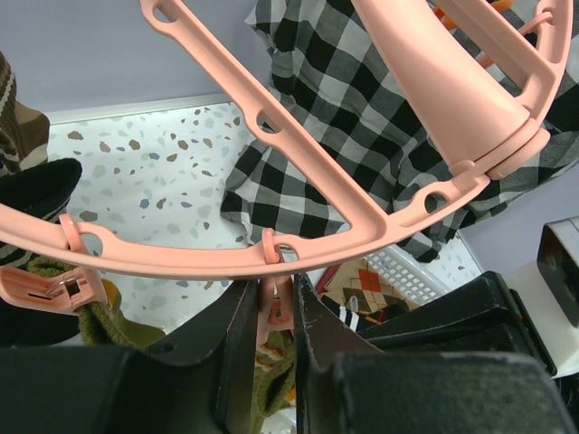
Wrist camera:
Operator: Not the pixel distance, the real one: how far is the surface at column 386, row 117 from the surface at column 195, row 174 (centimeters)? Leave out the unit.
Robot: 30
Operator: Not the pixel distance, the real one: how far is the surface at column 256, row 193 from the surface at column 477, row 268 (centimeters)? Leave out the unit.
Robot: 46
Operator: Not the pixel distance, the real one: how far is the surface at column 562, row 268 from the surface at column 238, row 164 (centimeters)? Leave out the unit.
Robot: 44
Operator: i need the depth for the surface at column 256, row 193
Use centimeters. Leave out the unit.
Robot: 56
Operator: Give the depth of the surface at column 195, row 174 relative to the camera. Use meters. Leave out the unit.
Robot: 0.54
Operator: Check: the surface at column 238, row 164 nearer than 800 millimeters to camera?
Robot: yes
